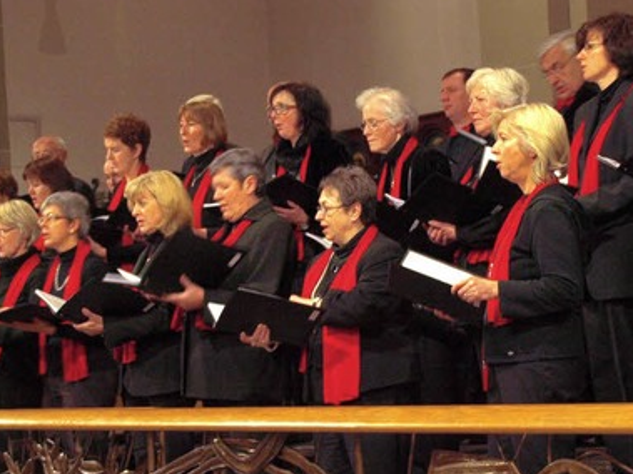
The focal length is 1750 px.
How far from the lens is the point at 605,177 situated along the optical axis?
5589 mm

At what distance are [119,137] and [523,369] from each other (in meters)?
2.75

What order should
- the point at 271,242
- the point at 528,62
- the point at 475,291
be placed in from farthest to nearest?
the point at 528,62 > the point at 271,242 > the point at 475,291

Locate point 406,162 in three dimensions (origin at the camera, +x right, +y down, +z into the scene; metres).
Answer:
(0.34, -0.28, 6.55)

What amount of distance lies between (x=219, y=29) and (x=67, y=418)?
310 inches

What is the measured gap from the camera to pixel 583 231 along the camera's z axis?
5.17m

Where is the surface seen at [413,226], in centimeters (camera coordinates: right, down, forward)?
(33, -4, 600)

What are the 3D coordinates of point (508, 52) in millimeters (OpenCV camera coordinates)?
(1068, -1026, 9670)

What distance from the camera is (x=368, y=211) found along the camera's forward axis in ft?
19.1

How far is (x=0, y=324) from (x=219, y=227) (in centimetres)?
102

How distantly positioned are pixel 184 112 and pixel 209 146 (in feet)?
0.63

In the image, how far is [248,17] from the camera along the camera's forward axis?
12.9m

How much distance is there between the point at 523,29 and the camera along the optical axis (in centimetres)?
953

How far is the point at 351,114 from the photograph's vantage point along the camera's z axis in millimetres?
11762

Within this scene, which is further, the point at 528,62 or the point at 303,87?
the point at 528,62

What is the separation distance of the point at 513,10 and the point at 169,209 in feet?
12.5

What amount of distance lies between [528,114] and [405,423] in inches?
55.5

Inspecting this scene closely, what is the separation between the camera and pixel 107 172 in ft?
24.5

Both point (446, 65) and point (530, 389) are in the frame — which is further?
point (446, 65)

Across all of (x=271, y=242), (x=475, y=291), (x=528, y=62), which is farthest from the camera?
(x=528, y=62)

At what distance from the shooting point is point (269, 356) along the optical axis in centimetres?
609

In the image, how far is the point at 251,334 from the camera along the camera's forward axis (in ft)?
18.9

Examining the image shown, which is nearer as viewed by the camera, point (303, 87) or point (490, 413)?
point (490, 413)
